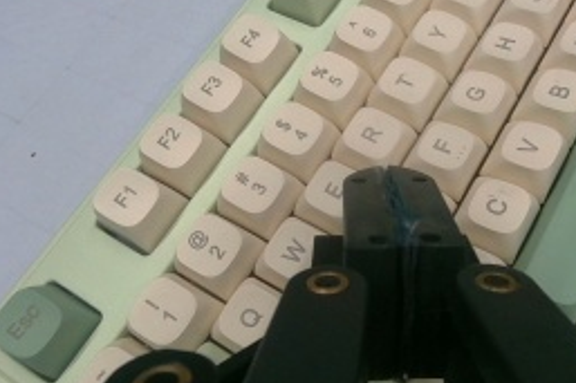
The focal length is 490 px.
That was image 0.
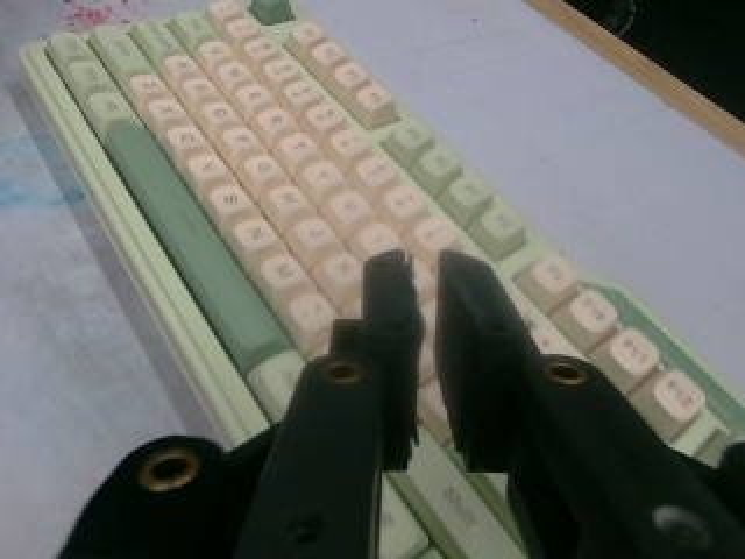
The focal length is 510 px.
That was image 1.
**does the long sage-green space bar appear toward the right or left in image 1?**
left

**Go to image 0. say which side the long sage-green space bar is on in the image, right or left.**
right

